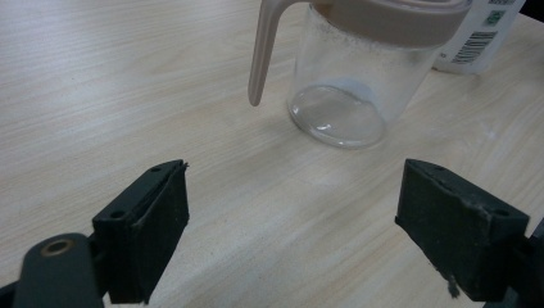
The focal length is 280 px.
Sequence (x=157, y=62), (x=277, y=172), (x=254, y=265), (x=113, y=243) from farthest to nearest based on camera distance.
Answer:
1. (x=157, y=62)
2. (x=277, y=172)
3. (x=254, y=265)
4. (x=113, y=243)

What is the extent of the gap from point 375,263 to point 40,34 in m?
0.305

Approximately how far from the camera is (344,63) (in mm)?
152

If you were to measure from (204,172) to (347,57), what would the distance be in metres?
0.104

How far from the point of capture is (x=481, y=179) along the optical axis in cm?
18.9

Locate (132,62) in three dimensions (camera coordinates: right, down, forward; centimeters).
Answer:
(-11.3, -7.5, 22.5)

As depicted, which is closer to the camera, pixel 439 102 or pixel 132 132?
pixel 132 132

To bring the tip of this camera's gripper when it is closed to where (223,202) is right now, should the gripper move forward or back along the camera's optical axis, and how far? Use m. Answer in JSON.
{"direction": "forward", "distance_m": 0.041}

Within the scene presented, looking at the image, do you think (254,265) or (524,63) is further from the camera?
(524,63)

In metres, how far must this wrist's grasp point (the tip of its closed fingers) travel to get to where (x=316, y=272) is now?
0.056

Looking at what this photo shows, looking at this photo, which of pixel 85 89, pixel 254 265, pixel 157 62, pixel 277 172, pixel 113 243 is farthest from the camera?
pixel 157 62

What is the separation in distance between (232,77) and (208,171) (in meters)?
0.095

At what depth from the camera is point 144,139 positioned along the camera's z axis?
0.177m

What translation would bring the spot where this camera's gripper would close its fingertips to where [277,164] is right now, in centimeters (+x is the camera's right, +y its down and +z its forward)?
(-0.6, -0.1, 6.3)

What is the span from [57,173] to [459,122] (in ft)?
0.935

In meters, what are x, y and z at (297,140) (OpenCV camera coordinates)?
(0.017, -0.009, 0.192)

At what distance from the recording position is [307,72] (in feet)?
0.562

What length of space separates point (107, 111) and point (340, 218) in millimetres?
168

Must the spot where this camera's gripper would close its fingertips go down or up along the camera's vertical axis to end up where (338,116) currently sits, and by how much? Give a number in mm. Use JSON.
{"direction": "up", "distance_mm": 31}

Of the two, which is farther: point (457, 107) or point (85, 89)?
point (457, 107)

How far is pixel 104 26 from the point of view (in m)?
0.253

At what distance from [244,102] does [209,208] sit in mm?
92

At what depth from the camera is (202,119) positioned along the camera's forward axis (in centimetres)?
19.4

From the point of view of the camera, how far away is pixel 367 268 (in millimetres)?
140

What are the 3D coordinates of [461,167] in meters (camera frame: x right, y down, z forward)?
(0.132, 0.009, 0.193)

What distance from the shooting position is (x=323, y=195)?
165 millimetres

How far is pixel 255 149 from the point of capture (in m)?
0.182
